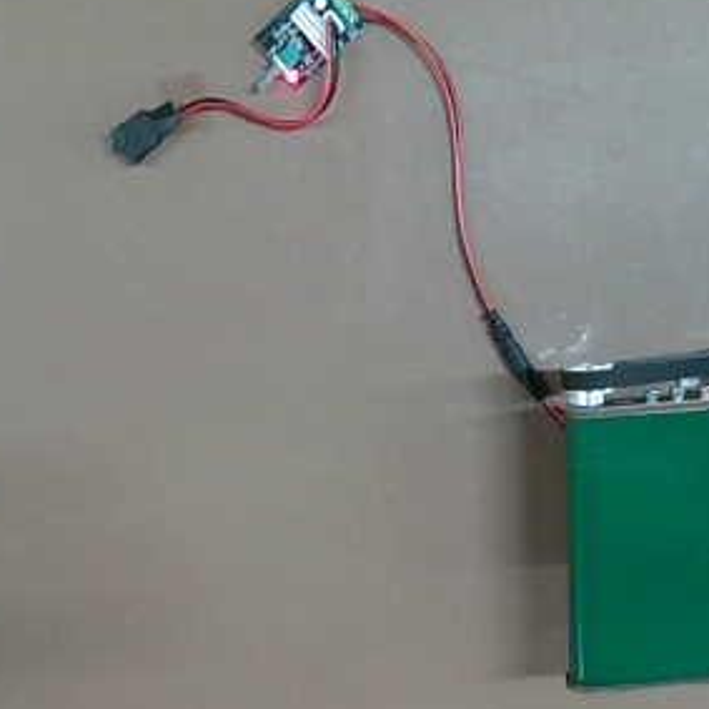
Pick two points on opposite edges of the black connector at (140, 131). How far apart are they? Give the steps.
Physical size ≈ 3.7 cm
Edges: (120, 152), (168, 104)
Size in the image = √((168 − 120)² + (152 − 104)²) = 68 px
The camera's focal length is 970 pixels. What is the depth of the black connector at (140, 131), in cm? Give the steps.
Depth = focal length × physical size ÷ size in the image = 970 × 3.7 ÷ 68 = 52.8 cm
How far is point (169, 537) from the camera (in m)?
0.583
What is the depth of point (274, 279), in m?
0.552
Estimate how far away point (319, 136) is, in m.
0.535
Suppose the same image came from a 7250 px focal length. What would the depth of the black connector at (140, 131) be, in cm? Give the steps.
Depth = focal length × physical size ÷ size in the image = 7250 × 3.7 ÷ 68 = 394.5 cm
